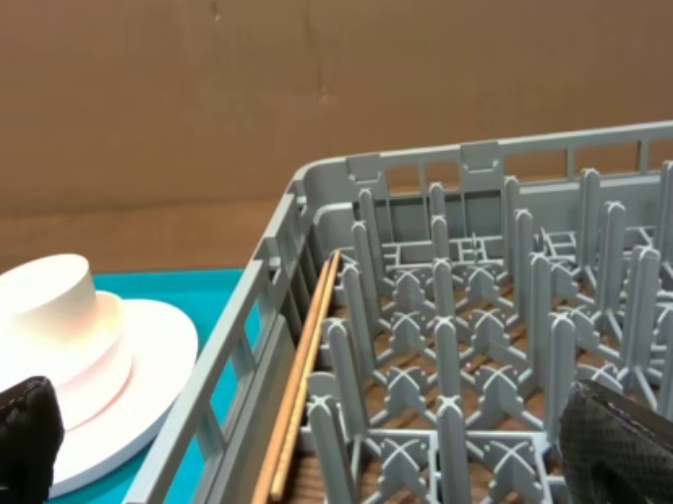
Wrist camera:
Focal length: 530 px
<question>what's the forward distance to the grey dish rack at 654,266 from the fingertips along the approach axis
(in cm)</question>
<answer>16.6 centimeters.</answer>
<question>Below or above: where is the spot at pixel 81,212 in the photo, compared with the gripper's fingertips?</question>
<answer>Above.</answer>
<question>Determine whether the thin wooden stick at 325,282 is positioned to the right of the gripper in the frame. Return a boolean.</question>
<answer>True</answer>
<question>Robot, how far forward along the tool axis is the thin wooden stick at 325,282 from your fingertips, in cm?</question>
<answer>29.6 centimeters.</answer>
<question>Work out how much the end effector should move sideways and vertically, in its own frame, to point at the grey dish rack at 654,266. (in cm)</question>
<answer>Right: 17.9 centimeters, then down: 6.7 centimeters.</answer>
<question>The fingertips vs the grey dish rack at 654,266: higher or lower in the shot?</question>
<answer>Lower.</answer>
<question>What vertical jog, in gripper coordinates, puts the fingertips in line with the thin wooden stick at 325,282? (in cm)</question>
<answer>Down: 15.9 centimeters.</answer>
